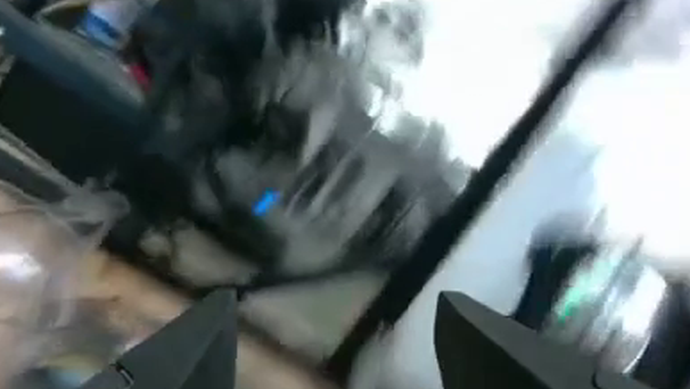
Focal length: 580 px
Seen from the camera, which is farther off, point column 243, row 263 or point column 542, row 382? Point column 243, row 263
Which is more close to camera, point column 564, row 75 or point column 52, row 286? Point column 52, row 286
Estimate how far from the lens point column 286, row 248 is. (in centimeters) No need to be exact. 82 cm
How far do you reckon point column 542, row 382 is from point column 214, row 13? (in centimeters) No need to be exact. 48 cm
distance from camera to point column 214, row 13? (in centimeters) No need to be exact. 50 cm
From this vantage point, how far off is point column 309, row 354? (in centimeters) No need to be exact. 65 cm
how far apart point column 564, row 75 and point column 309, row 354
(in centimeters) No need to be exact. 45 cm
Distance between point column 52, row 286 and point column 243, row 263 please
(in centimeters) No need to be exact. 36 cm
